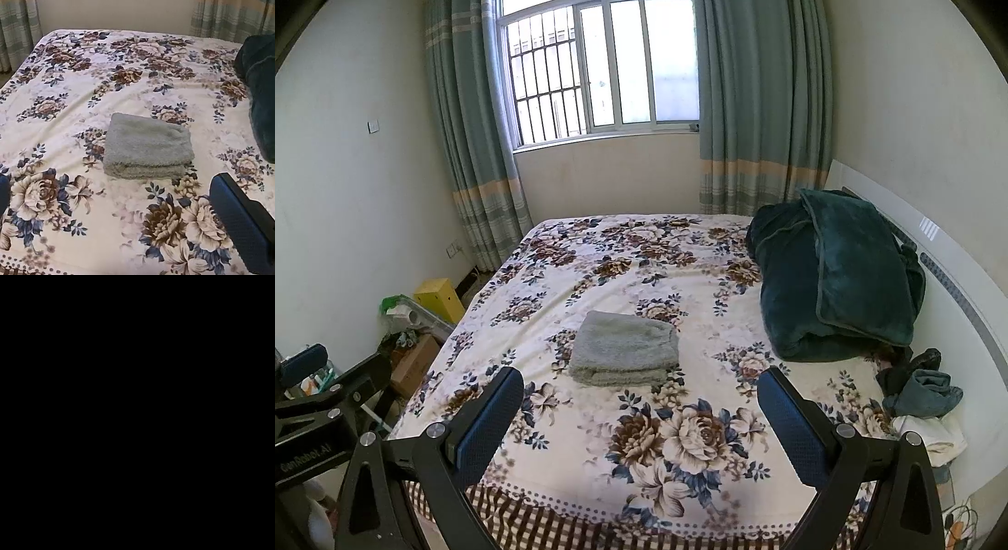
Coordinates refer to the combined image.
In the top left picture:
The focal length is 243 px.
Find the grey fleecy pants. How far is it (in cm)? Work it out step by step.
Pixel: (147, 147)
Edge pixels: (105, 143), (194, 156)
Size in pixels = sqrt((194 - 105)**2 + (156 - 143)**2) = 90 px
Actual size ~ 31.1 cm
Distance from the camera = focal length * actual size / size in pixels = 243 * 31.1 / 90 = 84.0 cm
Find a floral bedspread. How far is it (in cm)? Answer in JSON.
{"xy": [91, 80], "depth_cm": 123.6}
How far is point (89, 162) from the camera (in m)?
0.852
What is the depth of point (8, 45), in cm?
201.6
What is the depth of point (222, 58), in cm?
137.7
